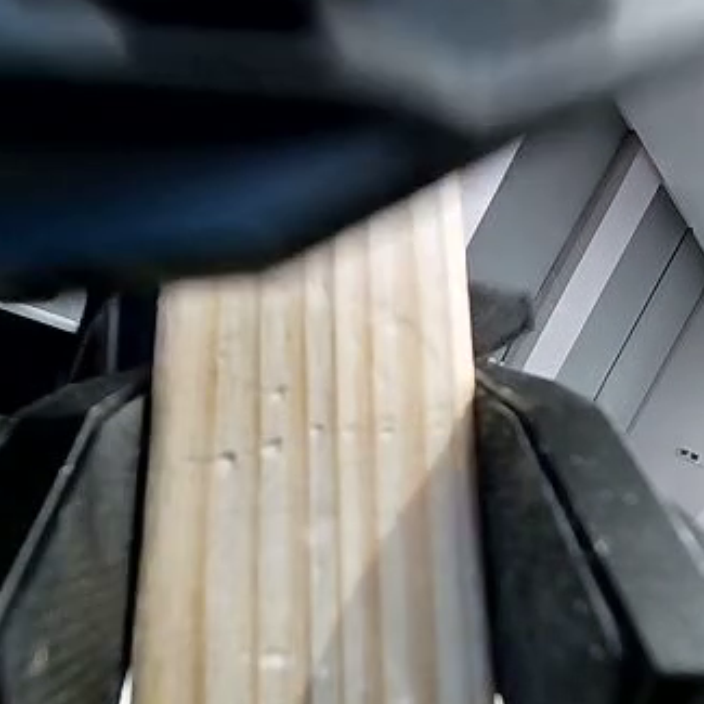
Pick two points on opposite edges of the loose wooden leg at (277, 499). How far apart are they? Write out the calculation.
Physical size ≈ 3.9 cm
Edges: (148, 499), (471, 499)
Size in pixels = 471 - 148 = 323 px
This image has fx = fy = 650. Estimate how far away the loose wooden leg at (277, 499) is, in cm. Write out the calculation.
Depth = focal length × physical size / size in pixels = 650 × 3.9 / 323 = 7.8 cm
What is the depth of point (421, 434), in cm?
8.2
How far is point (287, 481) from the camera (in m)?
0.08
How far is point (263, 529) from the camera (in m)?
0.08
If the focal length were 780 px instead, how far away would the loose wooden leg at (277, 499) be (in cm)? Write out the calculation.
Depth = focal length × physical size / size in pixels = 780 × 3.9 / 323 = 9.4 cm
